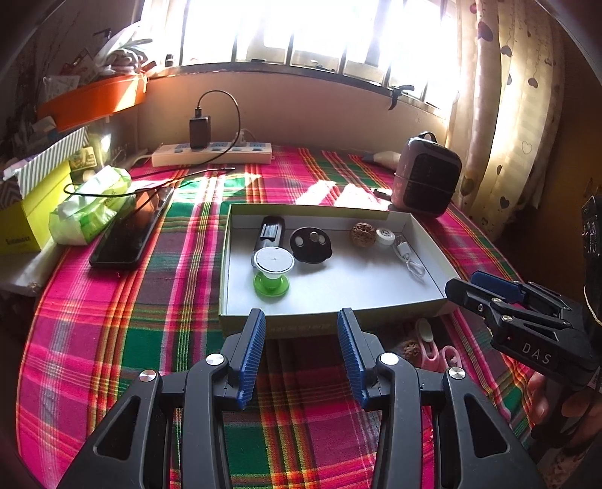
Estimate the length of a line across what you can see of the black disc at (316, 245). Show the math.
Actual size ~ 4.6 cm
Opposite edges: (289, 245), (331, 245)
Size in pixels = 331 - 289 = 42 px
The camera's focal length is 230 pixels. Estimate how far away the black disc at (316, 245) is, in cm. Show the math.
Distance = focal length * actual size / size in pixels = 230 * 4.6 / 42 = 25.2 cm
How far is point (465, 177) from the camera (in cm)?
45.5
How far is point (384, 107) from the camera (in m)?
0.529
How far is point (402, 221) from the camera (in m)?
0.305
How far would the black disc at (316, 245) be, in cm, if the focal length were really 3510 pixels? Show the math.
Distance = focal length * actual size / size in pixels = 3510 * 4.6 / 42 = 384.4 cm
